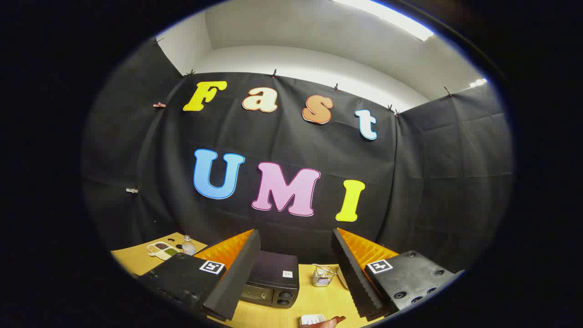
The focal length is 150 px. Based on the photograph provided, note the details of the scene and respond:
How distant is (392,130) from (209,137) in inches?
53.06

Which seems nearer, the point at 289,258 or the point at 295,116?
the point at 289,258

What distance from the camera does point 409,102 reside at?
1.161m

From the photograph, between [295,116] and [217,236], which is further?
[295,116]

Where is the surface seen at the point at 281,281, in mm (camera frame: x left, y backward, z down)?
(41, -299, 354)

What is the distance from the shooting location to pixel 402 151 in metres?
0.954

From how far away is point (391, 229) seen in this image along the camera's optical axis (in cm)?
83.4

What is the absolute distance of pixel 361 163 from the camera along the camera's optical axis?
90.3cm

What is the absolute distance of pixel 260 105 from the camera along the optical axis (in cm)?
85.2

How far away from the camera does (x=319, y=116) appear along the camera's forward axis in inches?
35.81

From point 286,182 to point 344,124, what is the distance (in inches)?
23.24

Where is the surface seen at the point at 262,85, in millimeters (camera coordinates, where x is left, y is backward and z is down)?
(237, -879, -689)

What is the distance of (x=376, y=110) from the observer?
3.340 ft

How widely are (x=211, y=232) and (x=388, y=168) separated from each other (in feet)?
4.169

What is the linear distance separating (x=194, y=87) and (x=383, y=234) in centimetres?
193.5

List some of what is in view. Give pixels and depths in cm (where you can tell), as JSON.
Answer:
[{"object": "small wire basket", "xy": [323, 276]}, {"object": "small clear bottle", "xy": [188, 246]}, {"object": "divided tray", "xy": [162, 250]}, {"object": "bench", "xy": [319, 300]}, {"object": "small white dish", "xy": [312, 319]}, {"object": "toaster oven", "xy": [272, 280], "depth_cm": 29.8}]

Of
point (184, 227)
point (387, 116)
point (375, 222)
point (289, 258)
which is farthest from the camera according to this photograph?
point (387, 116)

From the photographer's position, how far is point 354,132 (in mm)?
931
